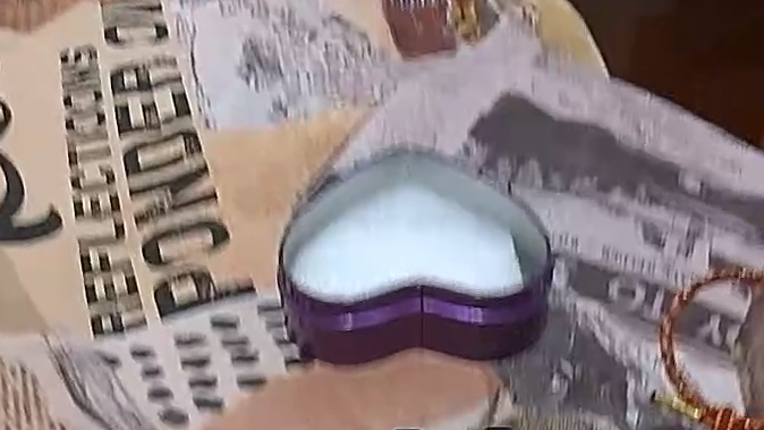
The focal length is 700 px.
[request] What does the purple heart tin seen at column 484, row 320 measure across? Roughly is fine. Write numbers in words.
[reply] ten centimetres
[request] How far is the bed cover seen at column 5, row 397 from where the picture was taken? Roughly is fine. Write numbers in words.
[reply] twenty centimetres
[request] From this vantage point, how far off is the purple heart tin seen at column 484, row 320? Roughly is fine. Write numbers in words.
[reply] twenty-four centimetres
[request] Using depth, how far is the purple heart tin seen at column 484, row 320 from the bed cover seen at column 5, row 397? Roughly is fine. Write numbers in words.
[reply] seventeen centimetres
